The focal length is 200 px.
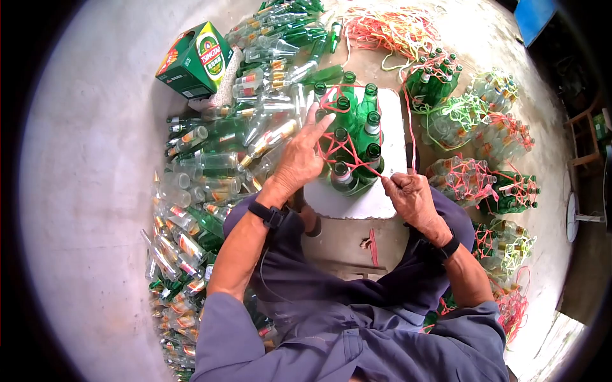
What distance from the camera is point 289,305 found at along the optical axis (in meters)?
0.393

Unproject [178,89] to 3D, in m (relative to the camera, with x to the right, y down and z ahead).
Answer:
(-0.708, -0.513, 0.698)

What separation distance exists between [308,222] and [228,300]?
50.6 centimetres

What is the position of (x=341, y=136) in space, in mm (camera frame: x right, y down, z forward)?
(41, -102, 355)

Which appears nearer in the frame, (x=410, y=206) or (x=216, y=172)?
(x=410, y=206)

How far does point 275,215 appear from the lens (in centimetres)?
33.3

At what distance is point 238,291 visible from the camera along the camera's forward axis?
0.288m

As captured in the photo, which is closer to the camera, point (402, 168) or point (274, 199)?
point (274, 199)

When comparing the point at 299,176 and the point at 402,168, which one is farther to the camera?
the point at 402,168

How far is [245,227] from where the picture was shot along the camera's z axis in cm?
31.3

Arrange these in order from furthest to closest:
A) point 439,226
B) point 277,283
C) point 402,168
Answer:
1. point 402,168
2. point 277,283
3. point 439,226

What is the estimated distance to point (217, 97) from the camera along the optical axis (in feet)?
2.623

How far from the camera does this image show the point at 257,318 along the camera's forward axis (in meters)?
0.751

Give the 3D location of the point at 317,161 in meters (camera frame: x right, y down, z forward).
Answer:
(-0.004, -0.054, 0.355)

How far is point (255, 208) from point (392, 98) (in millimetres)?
580

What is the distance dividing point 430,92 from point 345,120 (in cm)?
49.9

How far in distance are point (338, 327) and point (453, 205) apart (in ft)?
1.299

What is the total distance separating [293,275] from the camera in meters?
0.410

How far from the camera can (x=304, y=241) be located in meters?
0.840

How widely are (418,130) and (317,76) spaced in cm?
54.7

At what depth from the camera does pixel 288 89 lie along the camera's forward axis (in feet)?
2.885

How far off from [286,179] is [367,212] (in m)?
0.326

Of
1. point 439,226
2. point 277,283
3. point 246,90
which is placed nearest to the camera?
point 439,226
